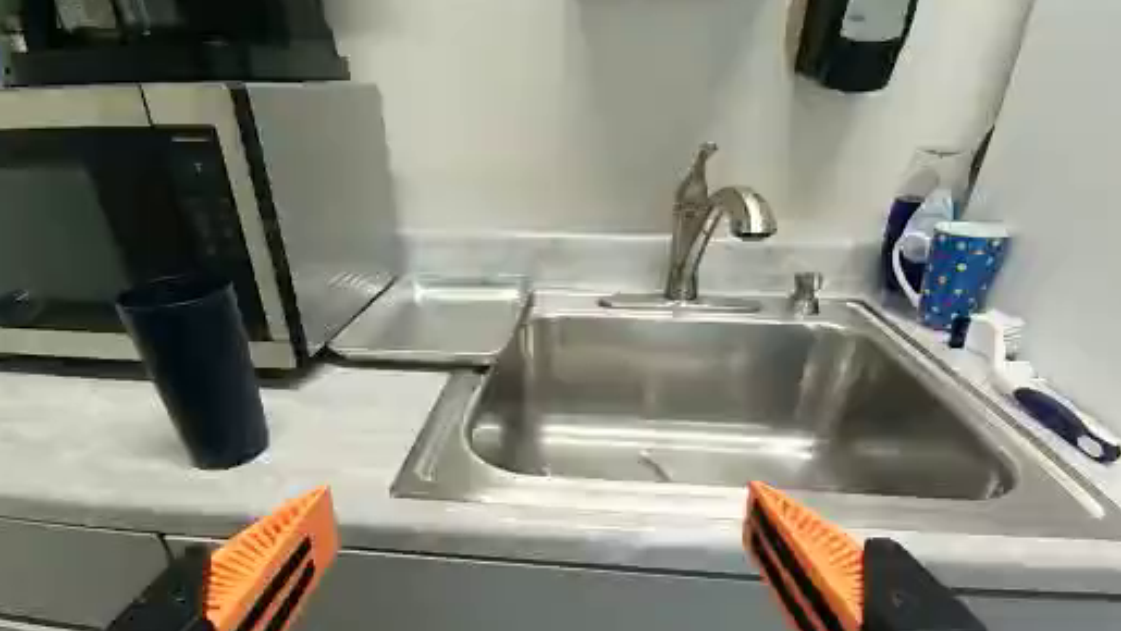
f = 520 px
Prompt: To increase the gap between the blue dotted mug seen at [967, 251] and the dark tumbler seen at [183, 325] by moving only the blue dotted mug seen at [967, 251], do I sweep it left or right in the image?
Response: Right.

Prompt: Which way would a fan aimed from the blue dotted mug seen at [967, 251] at the dark tumbler seen at [183, 325] push the air, left or right as seen by the camera?
Response: Left.

